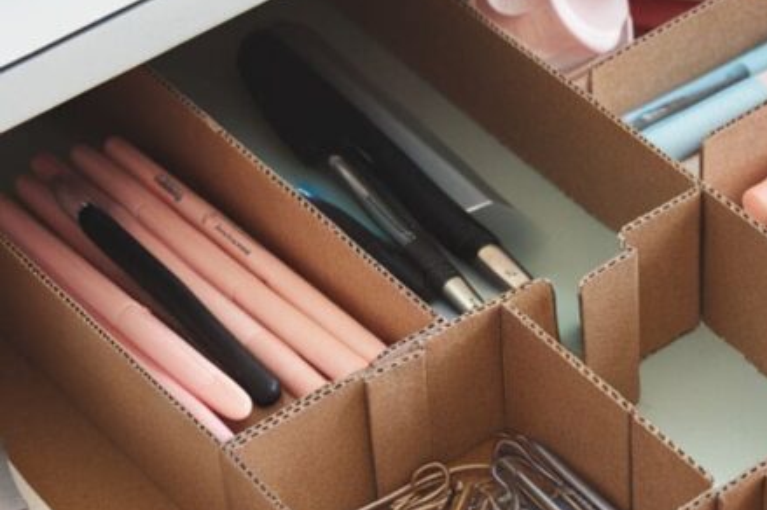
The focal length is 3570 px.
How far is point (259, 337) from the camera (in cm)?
125.2
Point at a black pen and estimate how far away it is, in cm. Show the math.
Pixel: (376, 149)
Edge pixels: (243, 42), (523, 285)
Apparent span = √((523 - 243)² + (285 - 42)²) = 371 px
Real span ≈ 13.7 cm
Distance from the camera = focal length × real span / apparent span = 3570 × 13.7 / 371 = 131.8 cm
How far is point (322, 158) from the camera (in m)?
1.327
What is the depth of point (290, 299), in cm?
126.5
